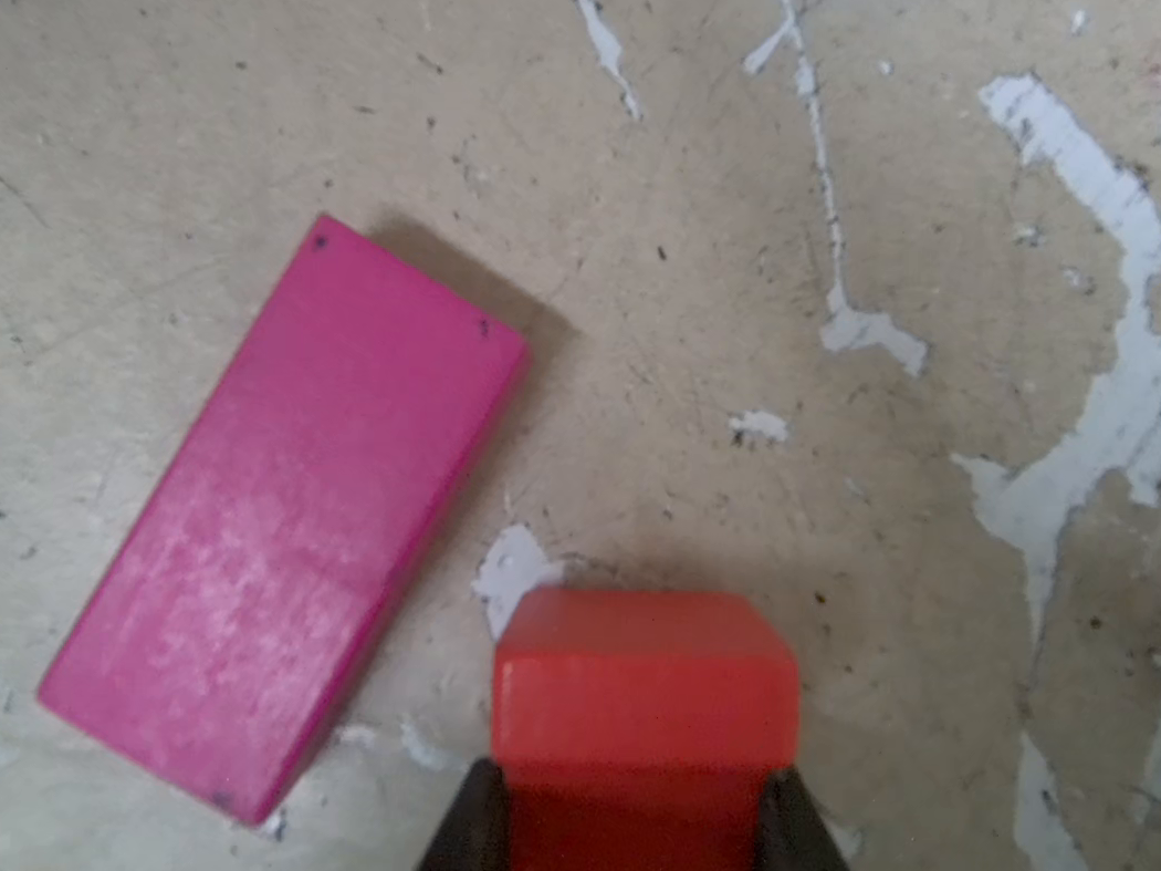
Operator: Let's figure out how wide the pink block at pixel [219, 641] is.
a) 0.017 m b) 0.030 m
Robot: b
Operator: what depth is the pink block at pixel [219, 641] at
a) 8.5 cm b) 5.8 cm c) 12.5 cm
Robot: a
